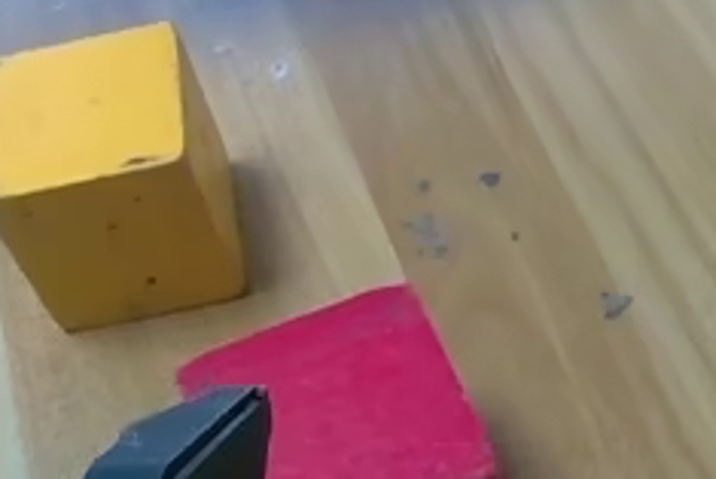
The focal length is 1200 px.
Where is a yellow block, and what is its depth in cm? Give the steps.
Position in the image: (105, 169)
Edge pixels: (73, 41), (134, 315)
Size in the image = sqrt((134 - 73)^2 + (315 - 41)^2) = 281 px
True size ≈ 5.2 cm
Depth = focal length * true size / size in the image = 1200 * 5.2 / 281 = 22.2 cm
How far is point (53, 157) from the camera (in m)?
0.206
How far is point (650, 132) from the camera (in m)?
0.251
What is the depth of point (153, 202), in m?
0.210
